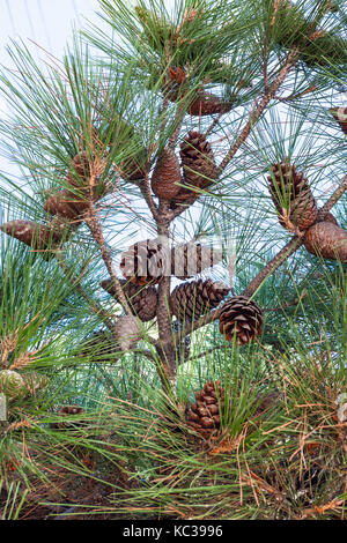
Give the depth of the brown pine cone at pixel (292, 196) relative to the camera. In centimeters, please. 105.2 centimeters.
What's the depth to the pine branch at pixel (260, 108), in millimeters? 1131 millimeters.
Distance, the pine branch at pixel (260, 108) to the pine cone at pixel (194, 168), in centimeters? 11.7 centimeters.
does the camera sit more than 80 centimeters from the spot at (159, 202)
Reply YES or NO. YES.
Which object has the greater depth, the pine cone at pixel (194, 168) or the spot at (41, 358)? The pine cone at pixel (194, 168).
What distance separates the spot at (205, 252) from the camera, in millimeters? 1141 millimeters.
